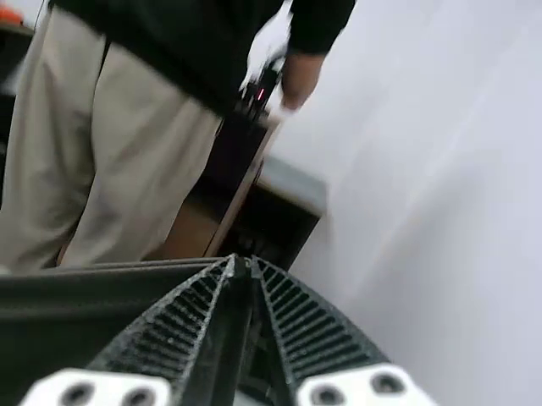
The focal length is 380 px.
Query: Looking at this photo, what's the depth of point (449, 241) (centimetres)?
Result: I'd say 91 centimetres.
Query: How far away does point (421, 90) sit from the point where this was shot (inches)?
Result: Close to 45 inches.
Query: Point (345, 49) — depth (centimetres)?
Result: About 125 centimetres from the camera.
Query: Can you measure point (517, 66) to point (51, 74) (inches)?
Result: It's about 40 inches.
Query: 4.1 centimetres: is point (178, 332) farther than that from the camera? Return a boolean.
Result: True
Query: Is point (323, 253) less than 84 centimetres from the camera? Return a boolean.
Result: False
